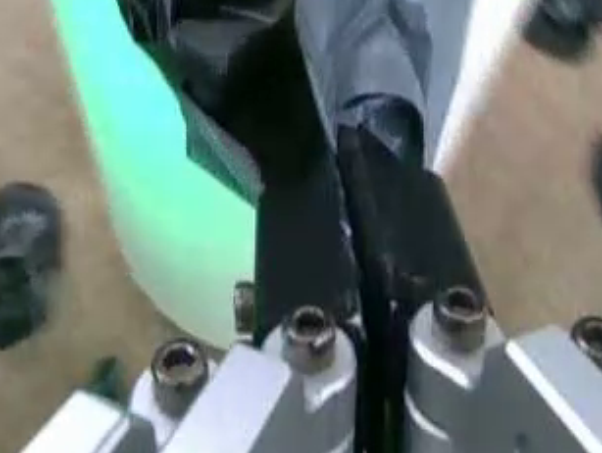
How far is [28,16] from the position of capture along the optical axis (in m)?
0.48

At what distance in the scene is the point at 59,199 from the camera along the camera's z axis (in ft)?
1.39

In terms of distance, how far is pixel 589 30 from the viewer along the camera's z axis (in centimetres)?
54.5

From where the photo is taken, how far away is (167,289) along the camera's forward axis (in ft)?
1.15

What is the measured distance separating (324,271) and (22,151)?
38.9 cm

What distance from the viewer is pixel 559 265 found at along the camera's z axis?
1.499ft

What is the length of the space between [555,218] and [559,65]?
11.5 cm

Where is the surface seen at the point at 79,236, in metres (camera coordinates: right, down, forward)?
(-0.147, 0.005, 0.415)

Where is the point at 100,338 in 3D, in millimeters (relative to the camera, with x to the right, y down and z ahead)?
(-124, 51, 391)

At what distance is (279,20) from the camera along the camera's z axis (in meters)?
0.13

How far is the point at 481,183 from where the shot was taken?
1.559 ft

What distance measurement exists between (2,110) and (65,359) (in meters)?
0.15

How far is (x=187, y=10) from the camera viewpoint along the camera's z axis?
0.12m

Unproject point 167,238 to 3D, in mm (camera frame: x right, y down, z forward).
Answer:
(-65, 4, 304)

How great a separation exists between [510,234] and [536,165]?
0.180ft

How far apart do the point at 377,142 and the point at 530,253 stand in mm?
363

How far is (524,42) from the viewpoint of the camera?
53.2 cm
